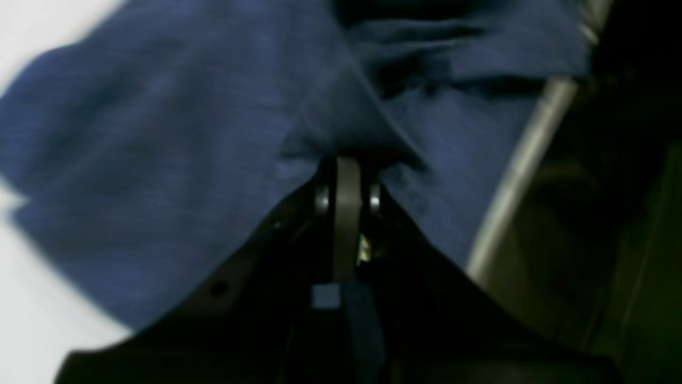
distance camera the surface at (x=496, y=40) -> Approx. 16.5 cm.
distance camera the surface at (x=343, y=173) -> Approx. 10.0 cm.
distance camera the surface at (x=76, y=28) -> Approx. 11.1 cm.
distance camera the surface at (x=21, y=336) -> Approx. 10.2 cm.
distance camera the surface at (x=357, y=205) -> Approx. 9.6 cm.
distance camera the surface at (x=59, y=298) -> Approx. 10.6 cm.
